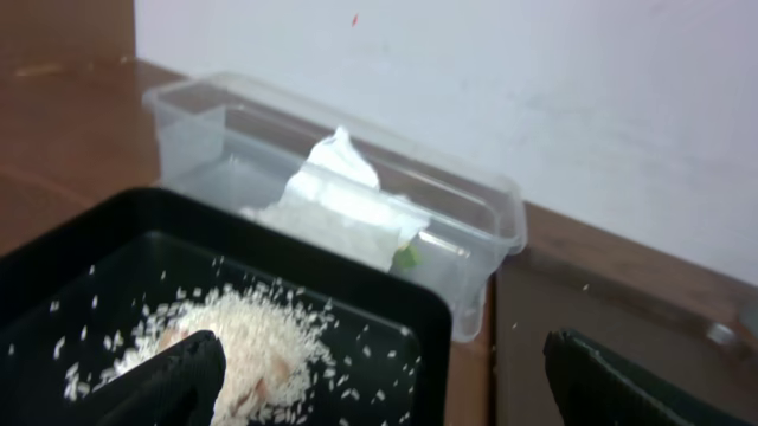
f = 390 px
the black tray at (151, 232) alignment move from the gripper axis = 0.194m to the left, then 0.083m down.
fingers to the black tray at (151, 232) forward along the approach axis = 0.210m.
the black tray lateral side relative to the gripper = Left.
